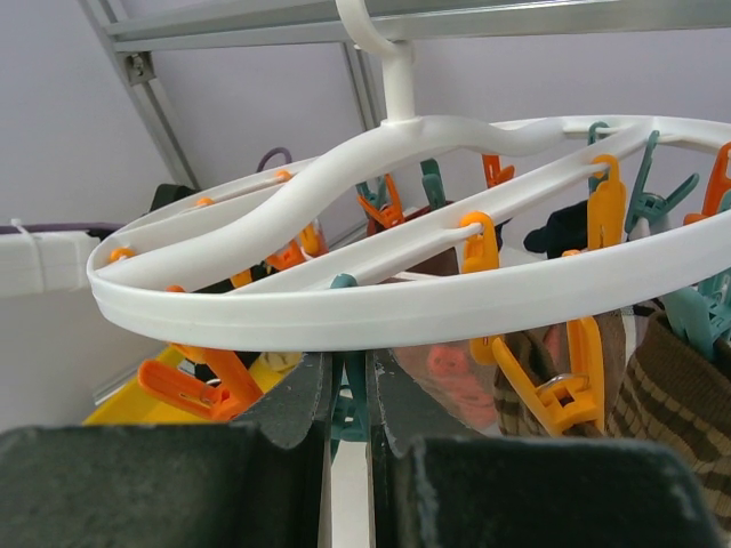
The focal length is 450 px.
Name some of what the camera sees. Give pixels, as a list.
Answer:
- teal clip [352, 394]
- striped sock [674, 400]

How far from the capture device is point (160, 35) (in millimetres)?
431

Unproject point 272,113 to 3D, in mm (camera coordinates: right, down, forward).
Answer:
(-151, -267, 724)

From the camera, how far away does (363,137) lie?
9.07 inches

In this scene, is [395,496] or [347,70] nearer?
[395,496]

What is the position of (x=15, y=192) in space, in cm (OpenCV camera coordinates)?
(-44.6, -10.9, 56.3)

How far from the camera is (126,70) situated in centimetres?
55.9

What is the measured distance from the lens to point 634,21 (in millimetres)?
136

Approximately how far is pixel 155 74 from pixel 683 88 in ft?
2.01

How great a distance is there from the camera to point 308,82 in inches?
29.28

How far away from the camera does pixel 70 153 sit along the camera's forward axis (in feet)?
1.92

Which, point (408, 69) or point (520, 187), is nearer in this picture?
point (520, 187)

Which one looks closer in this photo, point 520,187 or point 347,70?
point 520,187

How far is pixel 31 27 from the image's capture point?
1.692ft

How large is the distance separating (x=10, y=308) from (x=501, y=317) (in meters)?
0.73

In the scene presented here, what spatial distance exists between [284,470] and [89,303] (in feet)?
2.50

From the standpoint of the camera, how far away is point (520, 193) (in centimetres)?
18.9

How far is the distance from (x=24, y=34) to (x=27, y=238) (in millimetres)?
302
